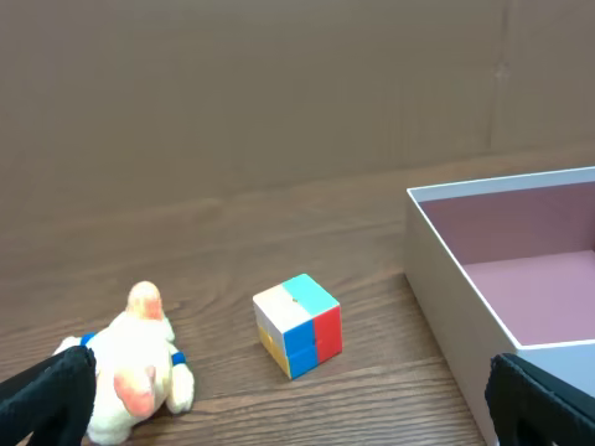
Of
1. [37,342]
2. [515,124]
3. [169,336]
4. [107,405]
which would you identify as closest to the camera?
[107,405]

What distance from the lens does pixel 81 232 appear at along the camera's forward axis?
54.3 centimetres

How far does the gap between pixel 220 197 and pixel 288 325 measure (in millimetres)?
353

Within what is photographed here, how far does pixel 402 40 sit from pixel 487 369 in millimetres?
460

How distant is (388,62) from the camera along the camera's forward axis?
55.5 centimetres

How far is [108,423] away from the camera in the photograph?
246mm

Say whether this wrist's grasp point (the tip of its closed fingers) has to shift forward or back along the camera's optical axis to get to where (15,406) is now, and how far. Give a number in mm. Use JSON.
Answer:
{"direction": "back", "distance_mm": 27}

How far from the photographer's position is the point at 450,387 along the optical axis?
278mm

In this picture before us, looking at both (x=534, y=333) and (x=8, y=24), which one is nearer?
(x=534, y=333)

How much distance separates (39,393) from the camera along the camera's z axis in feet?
0.242

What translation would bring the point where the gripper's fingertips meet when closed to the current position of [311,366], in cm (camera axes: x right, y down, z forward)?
(1.3, 7.3, 20.6)

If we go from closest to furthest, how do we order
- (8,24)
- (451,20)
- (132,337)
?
1. (132,337)
2. (8,24)
3. (451,20)

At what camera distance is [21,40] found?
18.80 inches

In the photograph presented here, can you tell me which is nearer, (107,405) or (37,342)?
(107,405)

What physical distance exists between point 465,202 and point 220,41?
0.360m

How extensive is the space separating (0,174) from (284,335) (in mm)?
508

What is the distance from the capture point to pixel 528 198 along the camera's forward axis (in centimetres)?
36.6

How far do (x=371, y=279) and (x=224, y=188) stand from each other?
299 millimetres

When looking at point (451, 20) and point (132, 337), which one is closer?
point (132, 337)

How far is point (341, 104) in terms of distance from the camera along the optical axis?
572 millimetres

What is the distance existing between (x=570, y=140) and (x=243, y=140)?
524mm

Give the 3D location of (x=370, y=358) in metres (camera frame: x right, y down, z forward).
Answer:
(0.055, 0.104, 0.308)

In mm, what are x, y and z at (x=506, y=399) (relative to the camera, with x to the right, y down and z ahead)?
(46, 39, 88)

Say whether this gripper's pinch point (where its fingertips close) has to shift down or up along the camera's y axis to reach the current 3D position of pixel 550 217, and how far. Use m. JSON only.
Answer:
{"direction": "up", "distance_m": 0.039}

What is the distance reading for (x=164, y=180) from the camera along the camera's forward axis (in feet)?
1.920

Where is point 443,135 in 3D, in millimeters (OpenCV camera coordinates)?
(223, -134, 618)

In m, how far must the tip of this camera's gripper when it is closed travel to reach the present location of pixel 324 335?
0.206
